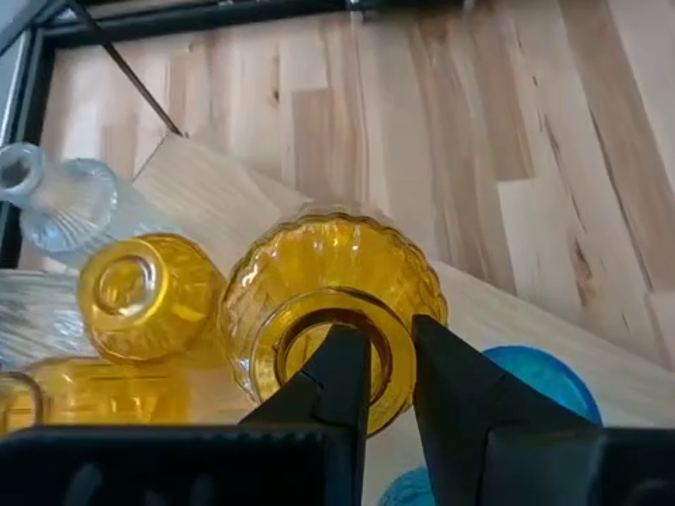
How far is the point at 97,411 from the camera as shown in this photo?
22.3 cm

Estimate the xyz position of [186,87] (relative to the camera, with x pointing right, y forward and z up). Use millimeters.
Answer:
(-143, 437, 157)

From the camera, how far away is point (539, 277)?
33.5cm

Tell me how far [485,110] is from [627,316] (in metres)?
0.20

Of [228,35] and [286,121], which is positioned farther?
[228,35]

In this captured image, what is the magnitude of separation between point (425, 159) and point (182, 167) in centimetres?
19.5

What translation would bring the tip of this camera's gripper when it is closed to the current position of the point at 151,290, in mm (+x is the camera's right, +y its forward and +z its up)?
(-101, 107, 2)

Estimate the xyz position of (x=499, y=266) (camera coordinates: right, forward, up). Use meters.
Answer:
(0.124, 0.342, -0.010)

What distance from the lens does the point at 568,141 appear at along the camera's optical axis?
36.8 cm

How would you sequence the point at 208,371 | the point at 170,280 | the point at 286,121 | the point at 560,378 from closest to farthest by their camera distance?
the point at 560,378 → the point at 170,280 → the point at 208,371 → the point at 286,121

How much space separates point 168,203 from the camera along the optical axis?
344 mm

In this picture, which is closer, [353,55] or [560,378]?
[560,378]

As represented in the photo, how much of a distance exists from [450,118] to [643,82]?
0.17 meters

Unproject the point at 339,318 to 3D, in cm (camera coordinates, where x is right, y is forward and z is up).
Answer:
(0.1, 10.0, -1.4)

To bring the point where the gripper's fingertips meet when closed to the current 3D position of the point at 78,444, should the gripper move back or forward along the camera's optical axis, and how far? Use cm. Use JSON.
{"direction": "back", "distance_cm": 7.4}

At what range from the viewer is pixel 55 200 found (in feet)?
0.75

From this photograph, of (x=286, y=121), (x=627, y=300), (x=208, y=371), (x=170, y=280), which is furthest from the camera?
(x=286, y=121)

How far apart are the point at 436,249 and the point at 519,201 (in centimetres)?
7.7

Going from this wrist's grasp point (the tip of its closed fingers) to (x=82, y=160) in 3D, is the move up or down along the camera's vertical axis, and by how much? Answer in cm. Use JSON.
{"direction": "up", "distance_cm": 7.1}

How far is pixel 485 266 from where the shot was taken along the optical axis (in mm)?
343

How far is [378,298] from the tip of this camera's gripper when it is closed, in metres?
0.01

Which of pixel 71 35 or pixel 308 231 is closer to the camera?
pixel 308 231

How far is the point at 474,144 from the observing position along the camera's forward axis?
0.38 m

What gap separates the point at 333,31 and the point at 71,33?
0.26 meters

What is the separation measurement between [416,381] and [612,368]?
0.23 meters

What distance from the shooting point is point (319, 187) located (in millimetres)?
384

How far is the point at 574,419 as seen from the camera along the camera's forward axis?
60 mm
